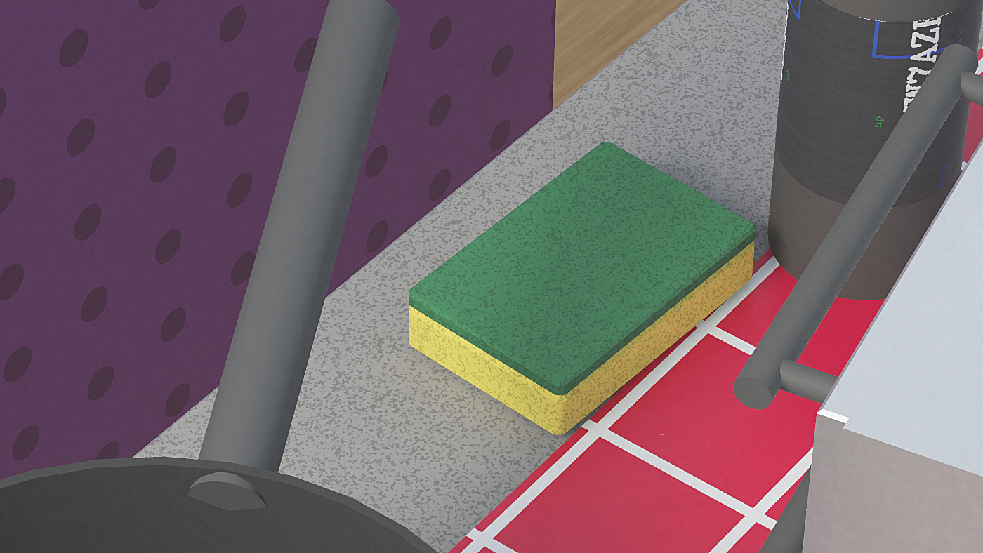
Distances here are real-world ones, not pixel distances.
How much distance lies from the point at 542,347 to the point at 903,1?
15.3cm

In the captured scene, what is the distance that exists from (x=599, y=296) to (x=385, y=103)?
59.3cm

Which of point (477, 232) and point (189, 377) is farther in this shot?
point (189, 377)

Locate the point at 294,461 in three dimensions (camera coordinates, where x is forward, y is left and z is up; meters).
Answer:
(1.137, 0.060, -0.057)

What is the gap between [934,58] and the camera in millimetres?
1128

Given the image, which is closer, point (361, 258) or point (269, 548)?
point (269, 548)

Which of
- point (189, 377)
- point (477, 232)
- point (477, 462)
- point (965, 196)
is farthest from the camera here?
point (189, 377)

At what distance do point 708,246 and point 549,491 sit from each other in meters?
0.102

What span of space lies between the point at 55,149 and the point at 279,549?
22.61 inches

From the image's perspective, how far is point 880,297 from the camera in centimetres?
119.3

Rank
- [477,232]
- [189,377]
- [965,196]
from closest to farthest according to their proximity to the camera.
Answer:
[965,196]
[477,232]
[189,377]

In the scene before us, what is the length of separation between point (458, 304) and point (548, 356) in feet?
0.118

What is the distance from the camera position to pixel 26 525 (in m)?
0.981

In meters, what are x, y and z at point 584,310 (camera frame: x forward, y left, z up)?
(1.153, -0.029, -0.011)

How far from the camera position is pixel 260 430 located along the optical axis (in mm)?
984

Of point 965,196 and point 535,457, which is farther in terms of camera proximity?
point 535,457

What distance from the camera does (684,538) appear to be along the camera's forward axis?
3.660ft

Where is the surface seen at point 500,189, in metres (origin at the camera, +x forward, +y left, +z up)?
(1.230, -0.003, 0.029)

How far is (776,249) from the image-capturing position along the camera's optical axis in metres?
1.204

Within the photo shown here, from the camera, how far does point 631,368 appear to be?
3.803 feet

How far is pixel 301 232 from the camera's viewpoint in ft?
3.351

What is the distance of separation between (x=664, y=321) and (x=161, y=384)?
1.851 ft

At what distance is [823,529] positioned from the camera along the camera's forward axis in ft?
3.009
